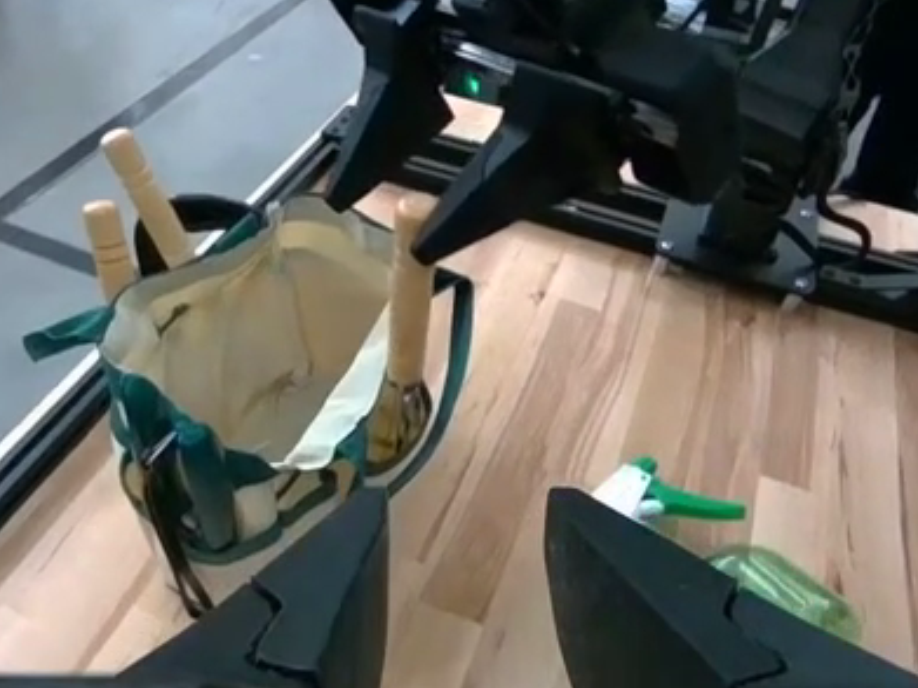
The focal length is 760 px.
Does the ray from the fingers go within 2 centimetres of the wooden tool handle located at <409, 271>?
Yes
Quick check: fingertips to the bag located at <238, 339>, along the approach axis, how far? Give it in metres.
0.346 metres along the approach axis.
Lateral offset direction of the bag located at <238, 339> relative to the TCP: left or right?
The answer is left.
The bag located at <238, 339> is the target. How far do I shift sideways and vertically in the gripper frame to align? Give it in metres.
It's 0.110 metres left and 0.065 metres down.
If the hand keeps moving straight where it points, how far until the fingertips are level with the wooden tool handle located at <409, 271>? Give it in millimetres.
About 201 millimetres along the axis.
